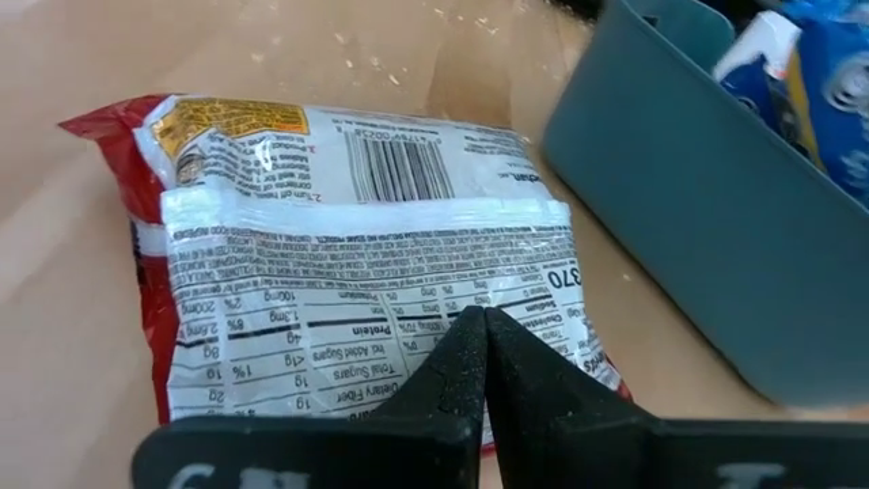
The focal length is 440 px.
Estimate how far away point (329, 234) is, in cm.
11.1
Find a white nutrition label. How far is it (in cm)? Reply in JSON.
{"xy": [312, 351], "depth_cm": 9.7}
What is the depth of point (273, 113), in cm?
12.3
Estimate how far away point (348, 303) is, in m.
0.105
